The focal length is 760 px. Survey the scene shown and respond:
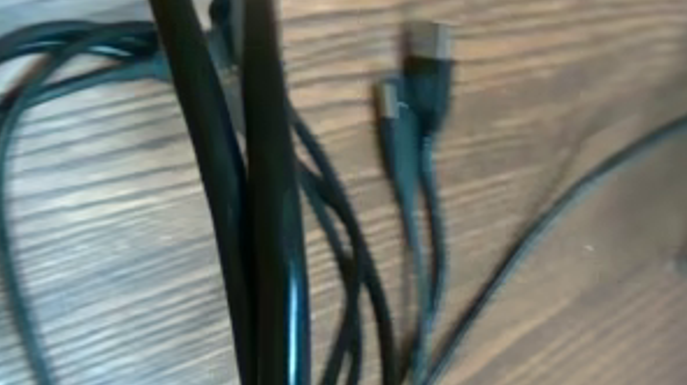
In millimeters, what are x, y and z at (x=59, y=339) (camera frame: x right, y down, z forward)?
(-88, 46, 226)

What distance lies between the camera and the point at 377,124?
0.284 metres

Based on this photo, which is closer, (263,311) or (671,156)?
(263,311)

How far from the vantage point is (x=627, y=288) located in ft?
1.285

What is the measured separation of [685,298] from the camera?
1.392ft

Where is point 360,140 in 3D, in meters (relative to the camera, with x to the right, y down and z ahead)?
(0.006, -0.019, 0.281)

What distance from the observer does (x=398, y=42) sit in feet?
0.931

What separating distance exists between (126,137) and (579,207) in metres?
0.220

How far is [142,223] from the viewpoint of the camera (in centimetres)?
23.7

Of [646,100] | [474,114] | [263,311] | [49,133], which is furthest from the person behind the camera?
[646,100]

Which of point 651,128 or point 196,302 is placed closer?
point 196,302

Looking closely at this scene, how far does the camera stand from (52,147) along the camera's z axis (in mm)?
217

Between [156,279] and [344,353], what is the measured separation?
0.085 m

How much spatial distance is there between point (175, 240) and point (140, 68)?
0.056 metres

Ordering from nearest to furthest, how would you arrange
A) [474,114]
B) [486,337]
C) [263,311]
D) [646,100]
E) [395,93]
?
[263,311], [395,93], [474,114], [486,337], [646,100]

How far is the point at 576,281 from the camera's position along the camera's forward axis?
0.367 metres

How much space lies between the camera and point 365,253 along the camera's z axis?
11.33 inches

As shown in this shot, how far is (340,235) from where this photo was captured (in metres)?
0.282

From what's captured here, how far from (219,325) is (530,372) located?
6.67 inches

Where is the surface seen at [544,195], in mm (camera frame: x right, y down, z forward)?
(89, 2, 344)

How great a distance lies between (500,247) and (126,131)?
0.175 m

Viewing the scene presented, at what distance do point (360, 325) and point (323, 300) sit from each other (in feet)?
0.069
